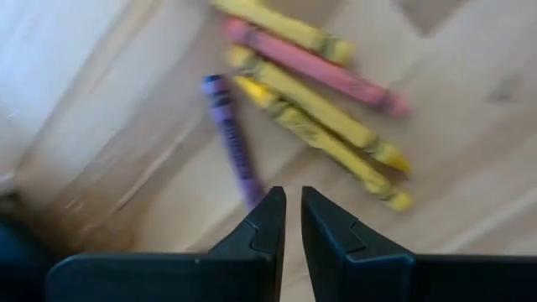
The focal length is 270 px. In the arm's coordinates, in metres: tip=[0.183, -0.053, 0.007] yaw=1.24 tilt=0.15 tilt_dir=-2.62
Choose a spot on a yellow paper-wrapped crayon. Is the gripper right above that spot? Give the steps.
Yellow paper-wrapped crayon: at (286, 113)
Spot straight below the gripper: (296, 182)
Offset right in the picture ≈ -0.005 m
Offset up in the picture ≈ 0.033 m
Picture right, in the arm's axes = (cos(yaw), sin(yaw)) = (cos(1.24), sin(1.24)) = (0.325, 0.946)
Picture up, in the arm's axes = (-sin(yaw), cos(yaw)) = (-0.946, 0.325)
Move = offset right * picture right + offset up * picture up = -0.005 * (0.325, 0.946) + 0.033 * (-0.946, 0.325) = (-0.033, 0.006) m
Goal = tip + move = (0.183, -0.053) + (-0.033, 0.006) = (0.150, -0.047) m
Distance to move = sqrt((-0.033)^2 + 0.006^2) = 0.034 m
Lined up (within 0.02 m)? 0.034 >= 0.02, so no
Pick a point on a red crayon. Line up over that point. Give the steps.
Red crayon: at (245, 33)
Spot straight below the gripper: (296, 182)
Offset right in the picture ≈ -0.022 m
Offset up in the picture ≈ 0.065 m
Picture right, in the arm's axes = (cos(yaw), sin(yaw)) = (cos(1.24), sin(1.24)) = (0.325, 0.946)
Picture up, in the arm's axes = (-sin(yaw), cos(yaw)) = (-0.946, 0.325)
Move = offset right * picture right + offset up * picture up = -0.022 * (0.325, 0.946) + 0.065 * (-0.946, 0.325) = (-0.069, 0.000) m
Goal = tip + move = (0.183, -0.053) + (-0.069, 0.000) = (0.114, -0.053) m
Distance to move = sqrt((-0.069)^2 + 0.000^2) = 0.069 m
Lined up to begin with (within 0.02 m)? 0.069 >= 0.02, so no
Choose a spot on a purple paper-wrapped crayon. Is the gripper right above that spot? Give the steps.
Purple paper-wrapped crayon: at (215, 87)
Spot straight below the gripper: (296, 182)
Offset right in the picture ≈ -0.036 m
Offset up in the picture ≈ 0.044 m
Picture right, in the arm's axes = (cos(yaw), sin(yaw)) = (cos(1.24), sin(1.24)) = (0.325, 0.946)
Picture up, in the arm's axes = (-sin(yaw), cos(yaw)) = (-0.946, 0.325)
Move = offset right * picture right + offset up * picture up = -0.036 * (0.325, 0.946) + 0.044 * (-0.946, 0.325) = (-0.053, -0.020) m
Goal = tip + move = (0.183, -0.053) + (-0.053, -0.020) = (0.130, -0.073) m
Distance to move = sqrt((-0.053)^2 + (-0.020)^2) = 0.057 m
Lined up (within 0.02 m)? 0.057 >= 0.02, so no
